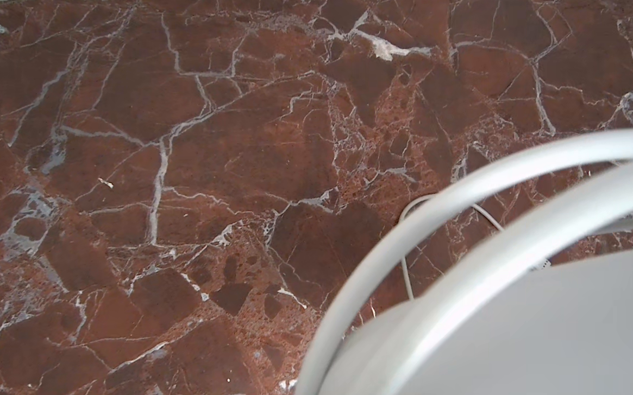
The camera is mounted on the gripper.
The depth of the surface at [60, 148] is 275 mm.
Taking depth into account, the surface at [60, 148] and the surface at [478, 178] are 311 mm apart.
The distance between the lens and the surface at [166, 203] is 287 mm.
